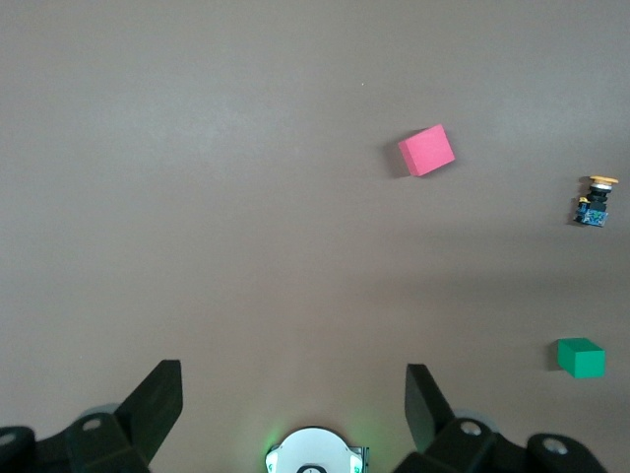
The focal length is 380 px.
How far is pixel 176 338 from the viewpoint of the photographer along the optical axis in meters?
0.712

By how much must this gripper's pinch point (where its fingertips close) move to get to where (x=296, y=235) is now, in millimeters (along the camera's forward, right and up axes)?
(506, -27, 72)

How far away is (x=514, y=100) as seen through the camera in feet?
2.031

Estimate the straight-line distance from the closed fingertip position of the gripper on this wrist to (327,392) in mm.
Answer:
606

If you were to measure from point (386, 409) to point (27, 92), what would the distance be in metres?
0.849

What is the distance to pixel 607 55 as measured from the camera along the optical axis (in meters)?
0.603

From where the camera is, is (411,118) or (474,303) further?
(474,303)

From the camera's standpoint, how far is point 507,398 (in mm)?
717

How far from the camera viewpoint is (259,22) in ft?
1.991

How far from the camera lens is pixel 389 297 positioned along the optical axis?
0.687 meters

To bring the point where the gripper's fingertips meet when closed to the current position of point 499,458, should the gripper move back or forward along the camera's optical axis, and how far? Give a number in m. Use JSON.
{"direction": "back", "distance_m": 0.065}

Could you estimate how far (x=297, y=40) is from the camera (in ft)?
2.004

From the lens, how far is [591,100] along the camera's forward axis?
0.616m

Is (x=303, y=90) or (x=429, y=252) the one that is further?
(x=429, y=252)

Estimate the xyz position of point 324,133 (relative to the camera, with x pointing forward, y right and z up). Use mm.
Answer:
(637, 10, 179)

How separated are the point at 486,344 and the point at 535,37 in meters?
0.523

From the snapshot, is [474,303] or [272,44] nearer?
[272,44]

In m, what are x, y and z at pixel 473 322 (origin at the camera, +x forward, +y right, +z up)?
(0.691, 0.284, -0.149)

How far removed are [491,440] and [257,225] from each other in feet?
1.948

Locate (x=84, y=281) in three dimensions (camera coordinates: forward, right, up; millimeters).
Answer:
(696, -430, -75)

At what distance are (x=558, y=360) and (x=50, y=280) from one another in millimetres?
948

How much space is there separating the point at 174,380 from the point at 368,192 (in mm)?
544

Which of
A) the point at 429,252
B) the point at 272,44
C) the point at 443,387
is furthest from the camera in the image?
the point at 443,387

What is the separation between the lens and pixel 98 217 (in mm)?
673

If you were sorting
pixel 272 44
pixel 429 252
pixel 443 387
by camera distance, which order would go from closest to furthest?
pixel 272 44
pixel 429 252
pixel 443 387

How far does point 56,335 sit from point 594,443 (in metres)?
1.050

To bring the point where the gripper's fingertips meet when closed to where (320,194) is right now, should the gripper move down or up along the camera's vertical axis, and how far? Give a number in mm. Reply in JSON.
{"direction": "up", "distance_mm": 141}
